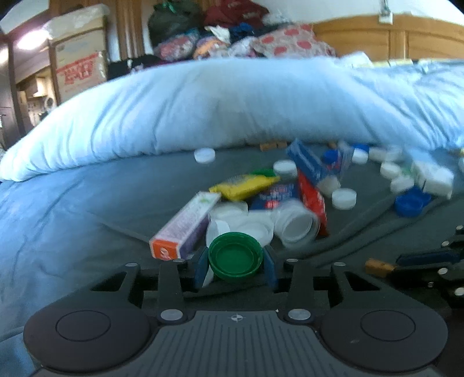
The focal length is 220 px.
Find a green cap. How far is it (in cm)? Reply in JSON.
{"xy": [234, 254], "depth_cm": 14.9}
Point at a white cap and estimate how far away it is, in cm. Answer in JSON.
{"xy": [344, 198], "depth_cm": 24.2}
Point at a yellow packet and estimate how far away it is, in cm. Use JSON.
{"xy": [239, 187], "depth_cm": 24.2}
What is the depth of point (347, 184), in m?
0.287
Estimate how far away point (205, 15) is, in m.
1.267
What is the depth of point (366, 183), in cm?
28.3
